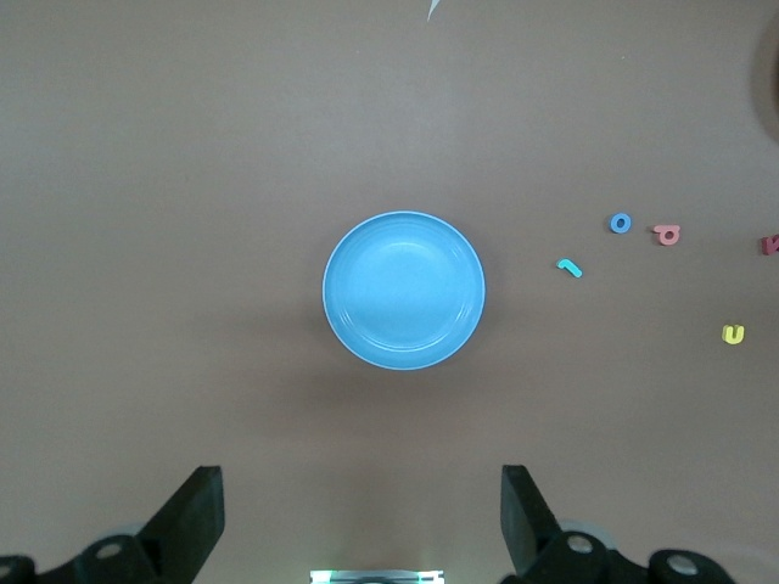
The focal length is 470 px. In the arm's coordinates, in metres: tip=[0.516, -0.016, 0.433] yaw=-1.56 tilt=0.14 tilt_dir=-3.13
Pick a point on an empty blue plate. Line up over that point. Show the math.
Empty blue plate: at (403, 290)
Going straight down, the gripper lands at: (384, 267)
Gap right in the image ≈ 0.024 m
Gap up in the image ≈ -0.029 m
Image right, in the arm's axes = (cos(yaw), sin(yaw)) = (cos(-1.56), sin(-1.56)) = (0.011, -1.000)
Image up, in the arm's axes = (-sin(yaw), cos(yaw)) = (1.000, 0.011)
Move = gap right * image right + gap up * image up = 0.024 * (0.011, -1.000) + (-0.029) * (1.000, 0.011) = (-0.029, -0.024) m
Target = tip + move = (0.516, -0.016) + (-0.029, -0.024) = (0.487, -0.040) m
Length of the move = sqrt((-0.029)^2 + (-0.024)^2) = 0.038 m
Lined up already (within 0.02 m)? 0.038 >= 0.02, so no
